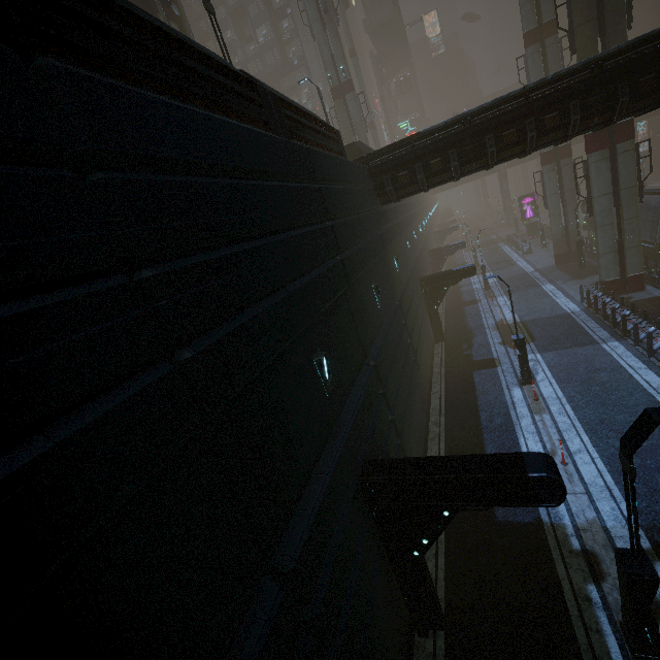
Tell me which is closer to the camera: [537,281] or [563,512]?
[563,512]

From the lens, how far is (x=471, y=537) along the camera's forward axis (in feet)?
32.8

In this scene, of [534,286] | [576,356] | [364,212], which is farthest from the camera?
[534,286]

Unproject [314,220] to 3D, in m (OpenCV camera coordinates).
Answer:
(-0.37, -2.57, 7.71)

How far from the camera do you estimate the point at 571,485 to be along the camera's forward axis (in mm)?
10492

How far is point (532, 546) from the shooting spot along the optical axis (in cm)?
923

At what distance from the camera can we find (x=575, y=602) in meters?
7.78

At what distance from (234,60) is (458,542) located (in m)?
65.8

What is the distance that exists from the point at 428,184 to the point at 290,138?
7.90 meters

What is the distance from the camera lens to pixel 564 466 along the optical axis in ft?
36.7

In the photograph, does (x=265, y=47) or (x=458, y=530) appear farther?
(x=265, y=47)

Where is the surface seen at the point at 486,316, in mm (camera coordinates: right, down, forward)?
(12161, -1084, 25688)

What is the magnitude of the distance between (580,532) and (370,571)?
6.74 metres

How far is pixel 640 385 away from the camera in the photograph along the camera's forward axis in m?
13.6

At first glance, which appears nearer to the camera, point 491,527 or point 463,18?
point 491,527

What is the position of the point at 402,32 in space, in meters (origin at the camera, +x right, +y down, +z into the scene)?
(13.20, -54.04, 59.94)

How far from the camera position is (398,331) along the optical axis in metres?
13.3

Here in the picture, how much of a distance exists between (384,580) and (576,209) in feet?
112

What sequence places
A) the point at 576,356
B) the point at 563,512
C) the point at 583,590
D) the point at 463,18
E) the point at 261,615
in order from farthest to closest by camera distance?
1. the point at 463,18
2. the point at 576,356
3. the point at 563,512
4. the point at 583,590
5. the point at 261,615

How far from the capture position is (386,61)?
68000 millimetres

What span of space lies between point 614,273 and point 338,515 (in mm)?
24735

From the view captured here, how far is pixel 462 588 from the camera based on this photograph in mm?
8820

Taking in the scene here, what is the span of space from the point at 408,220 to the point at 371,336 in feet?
54.7
